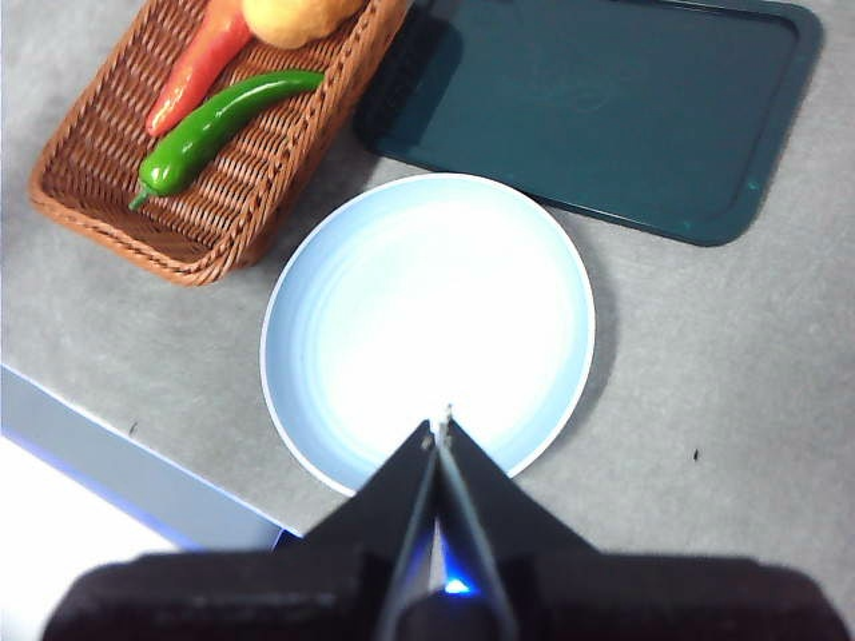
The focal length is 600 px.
1. To point the jaws dead-on at the pepper, how much should they move horizontally and vertically in the end effector's frame? Round it. Tell me briefly.
I'd say 16 centimeters to the left and 5 centimeters up.
2. The gripper tips — how far from the tray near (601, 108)? Round it. Tell me briefly.
roughly 31 centimeters
3. What's the camera depth reading for the blue plate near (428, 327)? Round it. Tell me briefly.
Close to 37 centimeters.
4. Guess how far the pepper is from the lens. Round it. Tell me briefly.
Somewhere near 42 centimeters.
